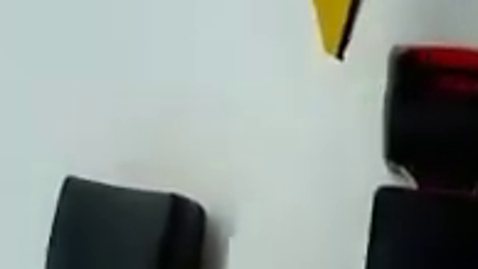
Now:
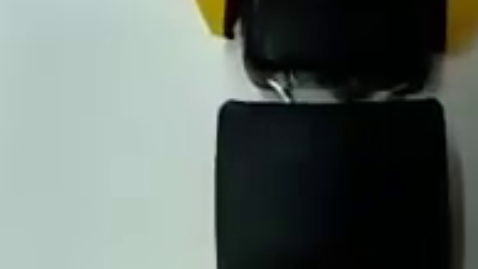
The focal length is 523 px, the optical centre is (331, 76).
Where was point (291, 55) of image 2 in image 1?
moved
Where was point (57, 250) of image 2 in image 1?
out of view
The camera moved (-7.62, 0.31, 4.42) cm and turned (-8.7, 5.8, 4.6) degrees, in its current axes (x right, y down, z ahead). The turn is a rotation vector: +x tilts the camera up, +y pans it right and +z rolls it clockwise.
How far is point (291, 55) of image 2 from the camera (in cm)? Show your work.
In image 1: it moved, so can't triangulate
Depth ~ 13.1 cm
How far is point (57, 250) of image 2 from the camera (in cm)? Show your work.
In image 1: out of view, so can't triangulate
Depth ~ 13.6 cm
